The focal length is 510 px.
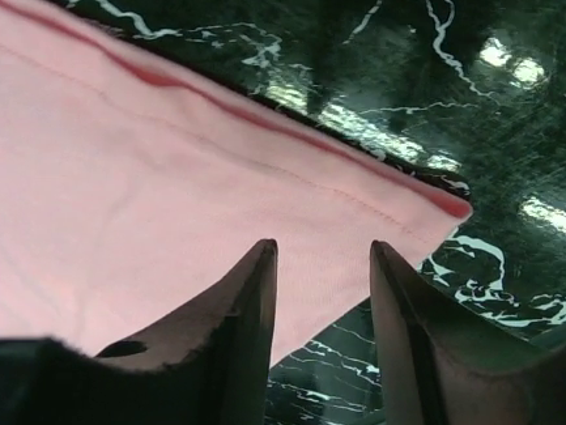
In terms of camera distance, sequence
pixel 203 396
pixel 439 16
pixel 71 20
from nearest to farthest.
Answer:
pixel 203 396
pixel 439 16
pixel 71 20

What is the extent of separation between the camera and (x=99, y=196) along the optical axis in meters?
0.209

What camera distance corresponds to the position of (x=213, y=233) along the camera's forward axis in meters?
0.211

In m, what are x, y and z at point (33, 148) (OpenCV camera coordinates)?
(-0.091, -0.024, 0.194)

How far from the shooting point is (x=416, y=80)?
0.434 feet

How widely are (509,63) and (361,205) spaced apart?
0.224 ft

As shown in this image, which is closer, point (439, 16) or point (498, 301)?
point (439, 16)

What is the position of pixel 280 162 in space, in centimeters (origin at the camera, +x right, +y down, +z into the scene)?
(-0.1, -1.6, 16.7)

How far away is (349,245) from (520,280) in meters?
0.067

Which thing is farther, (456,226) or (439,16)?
(456,226)

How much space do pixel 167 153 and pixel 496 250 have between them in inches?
4.76

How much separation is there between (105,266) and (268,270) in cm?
14.9

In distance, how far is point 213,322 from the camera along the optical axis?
90 mm

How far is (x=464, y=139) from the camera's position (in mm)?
144

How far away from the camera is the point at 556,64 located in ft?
0.390

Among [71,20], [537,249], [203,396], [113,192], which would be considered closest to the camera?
[203,396]

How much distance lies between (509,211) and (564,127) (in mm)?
38

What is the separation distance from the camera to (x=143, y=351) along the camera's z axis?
0.076m

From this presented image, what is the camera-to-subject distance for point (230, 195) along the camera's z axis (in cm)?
18.9

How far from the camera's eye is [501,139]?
141mm

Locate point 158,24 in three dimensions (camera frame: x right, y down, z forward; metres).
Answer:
(-0.033, -0.051, 0.139)

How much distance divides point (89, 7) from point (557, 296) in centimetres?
19.1
